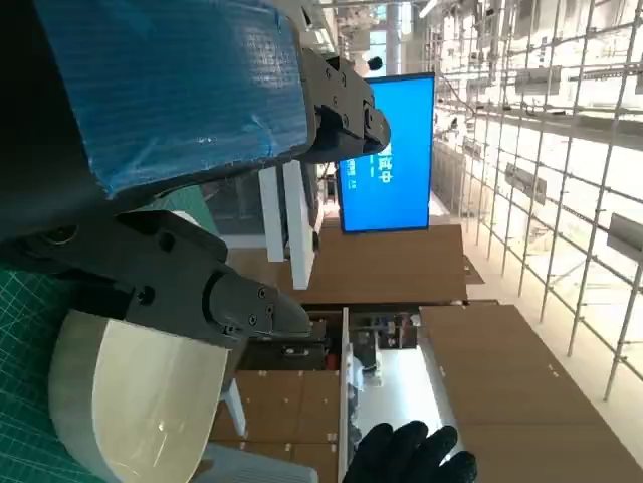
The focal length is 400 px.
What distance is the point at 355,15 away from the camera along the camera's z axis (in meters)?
4.234

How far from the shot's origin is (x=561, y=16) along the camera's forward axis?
3.887 meters

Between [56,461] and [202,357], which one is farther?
[202,357]

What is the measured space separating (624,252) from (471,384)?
1839 mm

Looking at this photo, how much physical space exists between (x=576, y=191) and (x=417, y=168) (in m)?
3.263

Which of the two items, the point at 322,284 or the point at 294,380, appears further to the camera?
the point at 322,284

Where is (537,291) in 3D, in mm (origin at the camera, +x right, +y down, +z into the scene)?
(2293, 499, 4139)

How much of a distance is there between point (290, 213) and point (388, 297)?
251.8 cm

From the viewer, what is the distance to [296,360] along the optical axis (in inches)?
106.15

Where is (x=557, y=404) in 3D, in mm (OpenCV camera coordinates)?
(1580, 1065, 2601)

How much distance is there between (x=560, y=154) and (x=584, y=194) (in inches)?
20.12

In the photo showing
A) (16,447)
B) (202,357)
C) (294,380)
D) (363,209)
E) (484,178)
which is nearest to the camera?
(16,447)

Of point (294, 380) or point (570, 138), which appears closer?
point (294, 380)

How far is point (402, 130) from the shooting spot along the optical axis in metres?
1.375

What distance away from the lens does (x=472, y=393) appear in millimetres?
2691

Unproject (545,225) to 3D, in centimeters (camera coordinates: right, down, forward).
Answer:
(241.9, -19.5, 420.8)

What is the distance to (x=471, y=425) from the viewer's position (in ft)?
8.133

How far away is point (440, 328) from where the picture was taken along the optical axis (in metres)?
3.308

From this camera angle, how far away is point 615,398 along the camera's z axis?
293.3 centimetres

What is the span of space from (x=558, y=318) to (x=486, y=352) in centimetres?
126.0

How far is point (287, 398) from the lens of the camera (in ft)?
7.780

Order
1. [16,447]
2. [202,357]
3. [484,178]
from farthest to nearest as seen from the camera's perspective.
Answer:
[484,178] > [202,357] > [16,447]

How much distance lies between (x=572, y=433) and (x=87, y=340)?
9.735 ft
